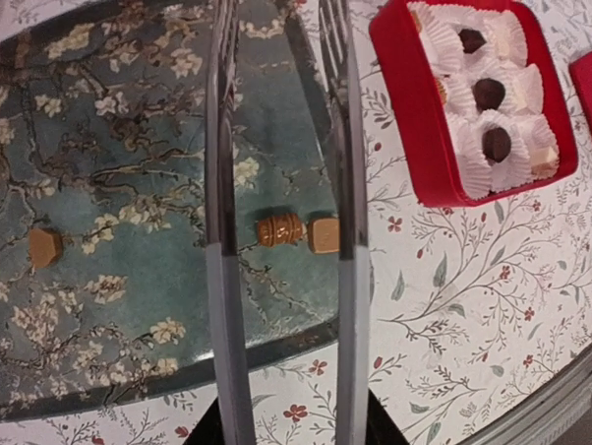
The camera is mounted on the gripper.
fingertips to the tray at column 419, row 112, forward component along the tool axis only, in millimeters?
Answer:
184mm
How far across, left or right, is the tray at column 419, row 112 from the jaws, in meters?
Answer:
0.093m to the right
